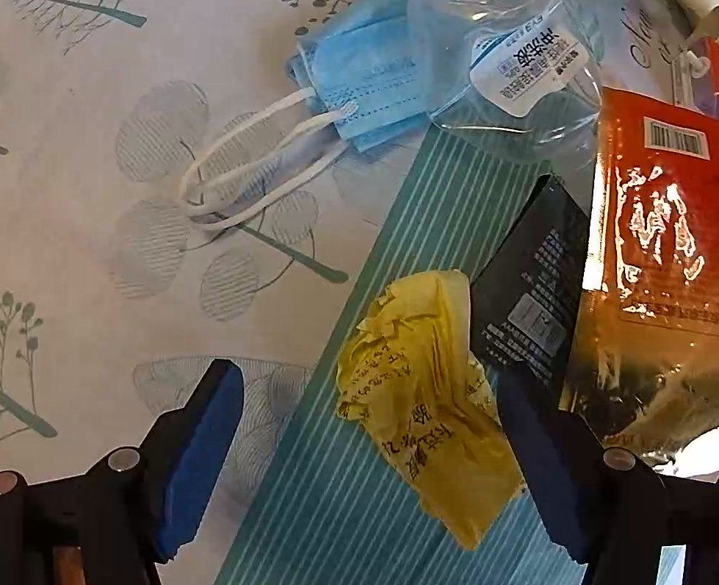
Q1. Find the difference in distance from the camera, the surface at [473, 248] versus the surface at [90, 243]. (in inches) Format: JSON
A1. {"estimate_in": 1.1}

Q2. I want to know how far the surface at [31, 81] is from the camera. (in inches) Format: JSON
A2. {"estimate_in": 5.4}

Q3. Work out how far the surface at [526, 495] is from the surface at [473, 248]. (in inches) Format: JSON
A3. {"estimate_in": 4.0}

